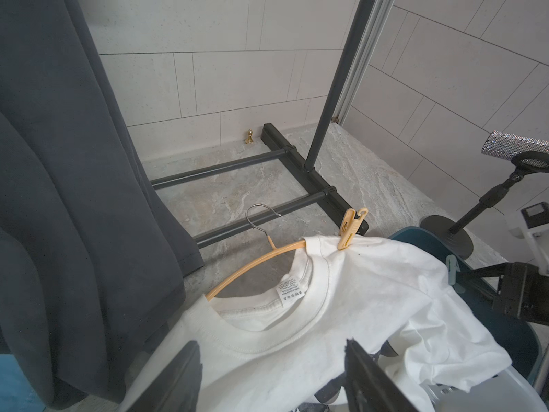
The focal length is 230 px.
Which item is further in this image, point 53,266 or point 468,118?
point 468,118

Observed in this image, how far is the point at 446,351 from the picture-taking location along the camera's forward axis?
0.854 ft

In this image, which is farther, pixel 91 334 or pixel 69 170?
pixel 91 334

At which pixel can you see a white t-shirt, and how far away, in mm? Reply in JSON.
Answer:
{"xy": [362, 284], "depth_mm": 283}

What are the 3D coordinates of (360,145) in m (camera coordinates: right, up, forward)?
(0.267, 0.174, 0.724)

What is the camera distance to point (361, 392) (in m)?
0.072

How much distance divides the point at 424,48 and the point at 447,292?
58.2 centimetres

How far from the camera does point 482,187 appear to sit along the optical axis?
0.580 metres

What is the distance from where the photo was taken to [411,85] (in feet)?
2.102

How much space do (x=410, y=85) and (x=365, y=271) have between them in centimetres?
57.5

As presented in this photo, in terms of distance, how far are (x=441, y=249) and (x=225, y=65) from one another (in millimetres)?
559

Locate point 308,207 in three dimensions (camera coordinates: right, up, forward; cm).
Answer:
(7.5, -0.4, 51.3)

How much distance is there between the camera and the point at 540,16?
17.56 inches

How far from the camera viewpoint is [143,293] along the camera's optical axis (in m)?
0.283

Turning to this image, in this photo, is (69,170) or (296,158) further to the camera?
(296,158)

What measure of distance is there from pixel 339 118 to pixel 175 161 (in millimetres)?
577

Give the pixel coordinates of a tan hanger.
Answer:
(255,264)

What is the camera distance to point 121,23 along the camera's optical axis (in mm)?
376

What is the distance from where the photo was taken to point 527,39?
464mm
